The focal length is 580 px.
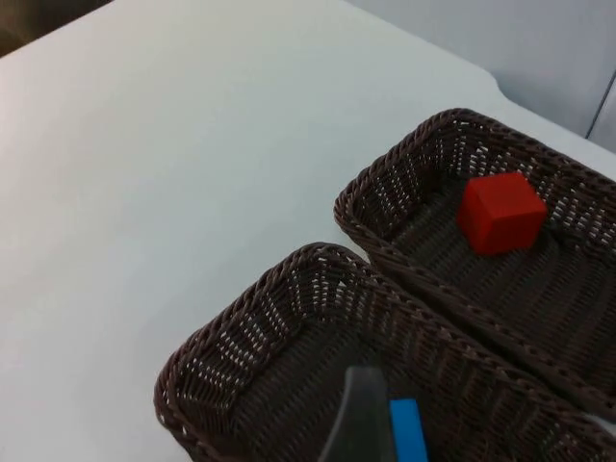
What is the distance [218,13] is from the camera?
0.797 m

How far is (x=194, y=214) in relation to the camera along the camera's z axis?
587 millimetres

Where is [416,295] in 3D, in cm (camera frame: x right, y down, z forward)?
(8.6, 3.8, 45.9)

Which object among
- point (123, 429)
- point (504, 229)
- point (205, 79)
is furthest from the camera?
point (205, 79)

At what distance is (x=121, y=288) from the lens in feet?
1.758

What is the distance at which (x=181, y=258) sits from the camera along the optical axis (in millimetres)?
554

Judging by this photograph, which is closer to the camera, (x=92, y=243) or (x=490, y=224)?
(x=490, y=224)

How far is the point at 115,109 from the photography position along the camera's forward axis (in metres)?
0.687

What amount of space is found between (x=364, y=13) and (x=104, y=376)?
568mm

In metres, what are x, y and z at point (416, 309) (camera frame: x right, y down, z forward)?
(0.083, 0.047, 0.442)

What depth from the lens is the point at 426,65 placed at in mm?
714

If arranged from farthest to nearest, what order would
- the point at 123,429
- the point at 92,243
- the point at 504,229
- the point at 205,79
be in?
1. the point at 205,79
2. the point at 92,243
3. the point at 504,229
4. the point at 123,429

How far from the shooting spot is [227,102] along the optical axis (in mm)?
688

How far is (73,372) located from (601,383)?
0.416 metres

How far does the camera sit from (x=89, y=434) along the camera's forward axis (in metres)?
0.455

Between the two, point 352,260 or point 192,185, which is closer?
point 352,260

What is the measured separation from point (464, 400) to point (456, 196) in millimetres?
210

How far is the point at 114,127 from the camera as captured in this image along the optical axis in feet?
2.191

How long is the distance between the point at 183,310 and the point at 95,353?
0.079 m

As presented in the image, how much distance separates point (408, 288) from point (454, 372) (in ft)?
0.238

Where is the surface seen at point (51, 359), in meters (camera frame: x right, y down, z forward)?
(-0.213, 0.094, 0.495)

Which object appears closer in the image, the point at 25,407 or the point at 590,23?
the point at 25,407

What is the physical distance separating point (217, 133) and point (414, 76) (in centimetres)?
24.6
